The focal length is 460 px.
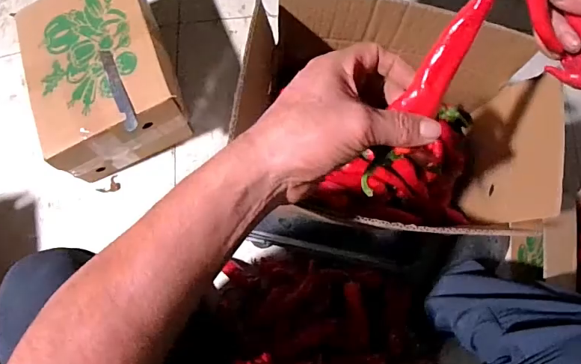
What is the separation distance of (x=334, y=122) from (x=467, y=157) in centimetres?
39.4

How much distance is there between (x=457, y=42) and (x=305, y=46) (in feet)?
0.891

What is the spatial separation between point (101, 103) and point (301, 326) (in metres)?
0.445

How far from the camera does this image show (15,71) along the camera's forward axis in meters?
0.826

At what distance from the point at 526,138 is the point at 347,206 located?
23.3cm

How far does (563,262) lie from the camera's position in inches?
21.11

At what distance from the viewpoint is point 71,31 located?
639 millimetres

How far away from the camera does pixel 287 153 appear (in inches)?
10.47

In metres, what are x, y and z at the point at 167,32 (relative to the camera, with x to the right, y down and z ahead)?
(-0.232, -0.291, 0.824)

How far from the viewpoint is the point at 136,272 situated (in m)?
0.245

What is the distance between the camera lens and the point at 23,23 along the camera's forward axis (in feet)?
2.118

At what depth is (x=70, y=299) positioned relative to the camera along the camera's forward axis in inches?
9.23

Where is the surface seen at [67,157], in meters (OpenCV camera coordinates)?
(-0.325, -0.045, 0.619)

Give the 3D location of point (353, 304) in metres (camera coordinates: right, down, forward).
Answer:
(0.094, 0.181, 0.664)

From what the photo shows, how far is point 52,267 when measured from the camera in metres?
0.316

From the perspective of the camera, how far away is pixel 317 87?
0.278 m
